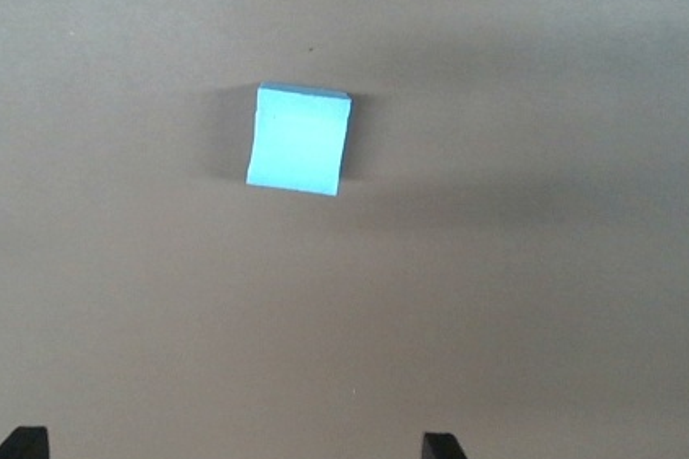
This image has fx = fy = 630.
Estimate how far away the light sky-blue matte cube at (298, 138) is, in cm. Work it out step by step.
Actual span ≈ 5.6 cm
Edges: (254, 132), (342, 144)
Apparent span = √((342 − 254)² + (144 − 132)²) = 89 px
Distance from the camera = focal length × actual span / apparent span = 630 × 5.6 / 89 = 39.6 cm
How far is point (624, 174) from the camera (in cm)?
45.1
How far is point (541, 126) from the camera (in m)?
0.442
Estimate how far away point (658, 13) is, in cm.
41.8
